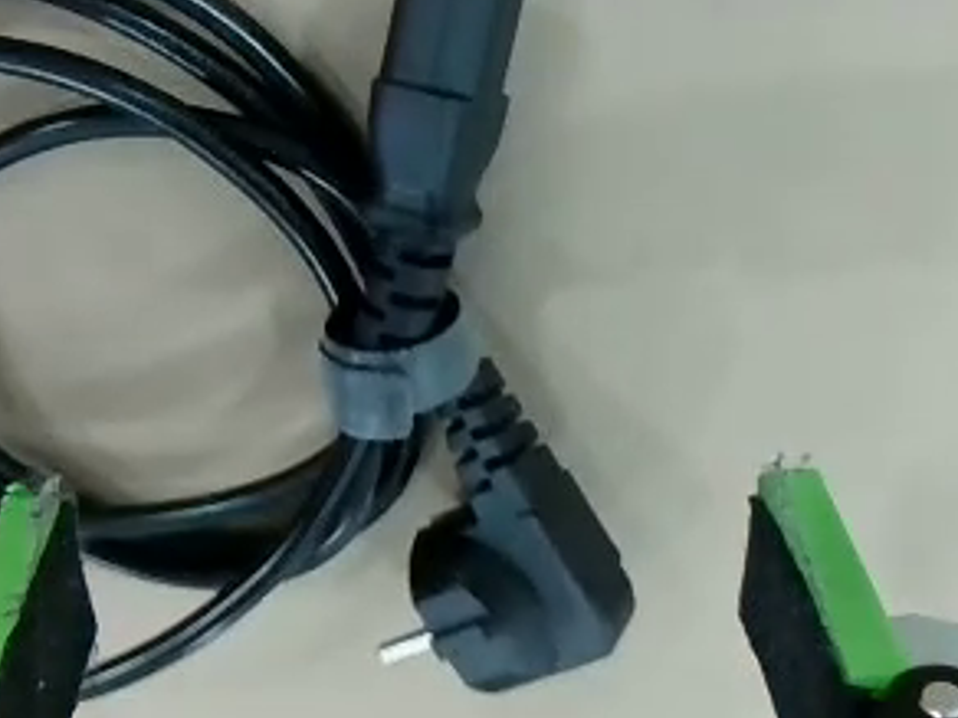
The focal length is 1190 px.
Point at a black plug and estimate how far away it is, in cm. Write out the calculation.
Pixel: (520, 578)
Opposite edges: (445, 515), (622, 566)
Span in pixels = √((622 - 445)² + (566 - 515)²) = 184 px
True span ≈ 3.4 cm
Depth = focal length · true span / span in pixels = 1190 · 3.4 / 184 = 22.0 cm
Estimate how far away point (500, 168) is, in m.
0.207
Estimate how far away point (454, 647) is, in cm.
20.5
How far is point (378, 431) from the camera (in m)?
0.190
